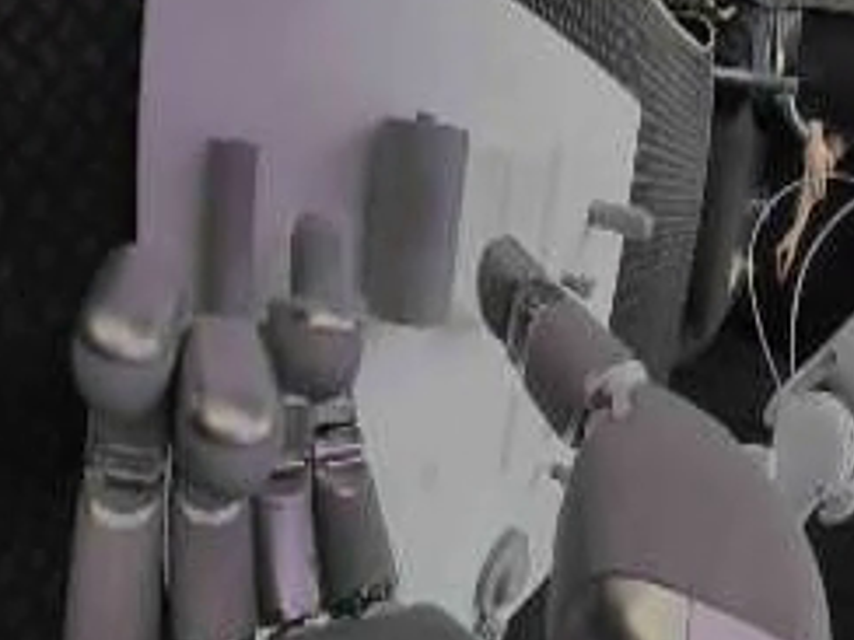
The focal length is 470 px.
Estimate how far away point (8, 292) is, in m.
0.098
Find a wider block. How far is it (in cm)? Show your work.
Position in the image: (414, 218)
Edge pixels: (364, 215), (459, 223)
Span in pixels = √((459 − 364)² + (223 − 215)²) = 95 px
Real span ≈ 3.6 cm
Depth = focal length × real span ÷ span in pixels = 470 × 3.6 ÷ 95 = 17.8 cm
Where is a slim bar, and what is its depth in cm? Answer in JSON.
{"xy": [229, 232], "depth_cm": 12.7}
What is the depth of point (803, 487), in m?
0.297
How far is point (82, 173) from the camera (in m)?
0.106
